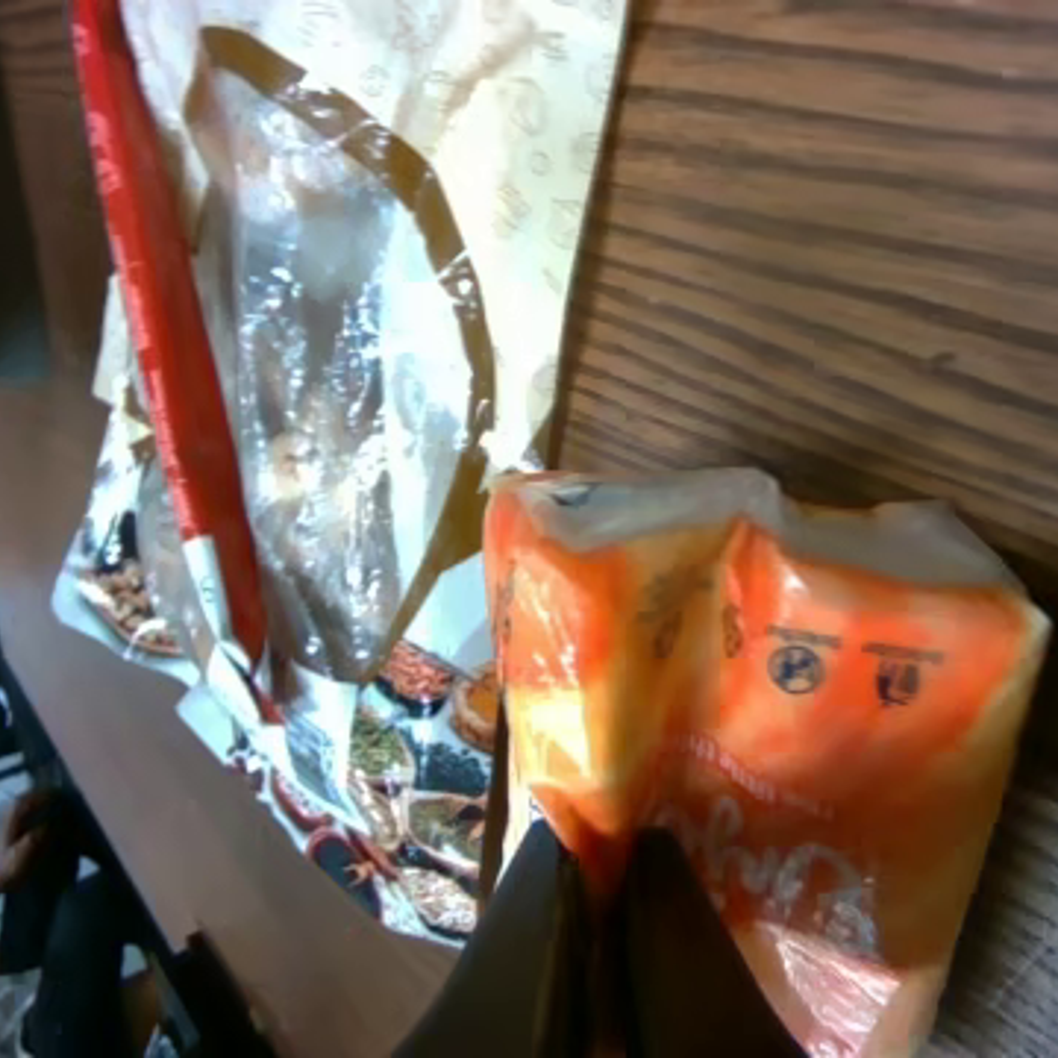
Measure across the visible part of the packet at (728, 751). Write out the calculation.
Actual size ~ 4.7 cm
Edges: (507, 709), (998, 803)
Size in the image = sqrt((998 - 507)**2 + (803 - 709)**2) = 500 px
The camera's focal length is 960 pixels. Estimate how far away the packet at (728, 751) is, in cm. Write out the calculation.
Distance from the camera = focal length * actual size / size in the image = 960 * 4.7 / 500 = 9.0 cm
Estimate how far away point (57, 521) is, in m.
0.44
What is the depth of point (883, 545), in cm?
9.1
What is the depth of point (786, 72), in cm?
9.9
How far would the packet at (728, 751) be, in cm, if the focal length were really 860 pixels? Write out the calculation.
Distance from the camera = focal length * actual size / size in the image = 860 * 4.7 / 500 = 8.1 cm
